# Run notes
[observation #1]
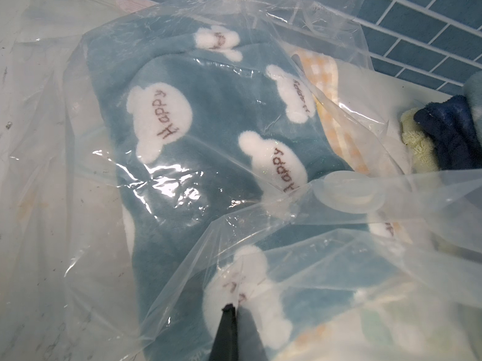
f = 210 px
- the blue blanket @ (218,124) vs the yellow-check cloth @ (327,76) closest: the blue blanket
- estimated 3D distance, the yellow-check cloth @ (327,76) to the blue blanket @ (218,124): 6.8 in
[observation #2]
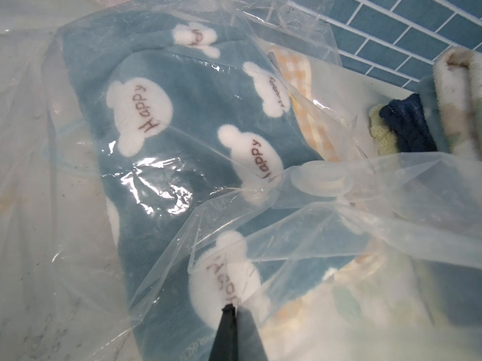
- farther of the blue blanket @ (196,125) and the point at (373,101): the point at (373,101)
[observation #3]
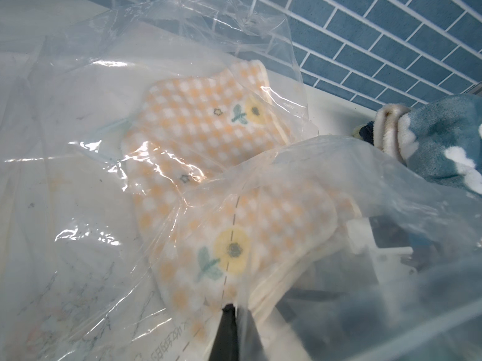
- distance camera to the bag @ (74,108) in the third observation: 9.7 in
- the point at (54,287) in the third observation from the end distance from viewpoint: 6.1 in
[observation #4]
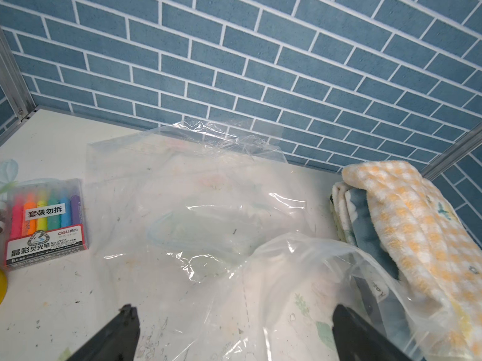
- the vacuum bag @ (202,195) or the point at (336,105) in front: the vacuum bag @ (202,195)
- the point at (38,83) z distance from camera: 17.7 in
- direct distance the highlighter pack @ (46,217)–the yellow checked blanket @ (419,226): 23.1 in
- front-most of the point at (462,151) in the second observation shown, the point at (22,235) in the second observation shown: the point at (22,235) in the second observation shown
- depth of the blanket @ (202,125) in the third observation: 11.6 in
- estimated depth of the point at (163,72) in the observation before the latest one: 12.7 in
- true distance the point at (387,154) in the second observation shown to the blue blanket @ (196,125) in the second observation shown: 12.8 in
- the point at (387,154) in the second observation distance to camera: 13.6 in
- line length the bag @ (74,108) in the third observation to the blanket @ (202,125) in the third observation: 6.0 in
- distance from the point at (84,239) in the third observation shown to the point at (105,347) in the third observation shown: 3.5 in
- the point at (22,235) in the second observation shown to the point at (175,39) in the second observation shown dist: 8.0 in
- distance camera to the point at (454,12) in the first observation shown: 14.0 in
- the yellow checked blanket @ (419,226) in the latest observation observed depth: 12.7 in
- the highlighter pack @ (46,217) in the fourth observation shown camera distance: 12.6 in
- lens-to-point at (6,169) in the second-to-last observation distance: 7.7 in
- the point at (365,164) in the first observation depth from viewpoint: 11.7 in
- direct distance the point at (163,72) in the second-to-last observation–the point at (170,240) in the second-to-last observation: 9.7 in
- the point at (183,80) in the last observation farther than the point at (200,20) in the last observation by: 2.9 in
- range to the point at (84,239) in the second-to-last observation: 7.5 in
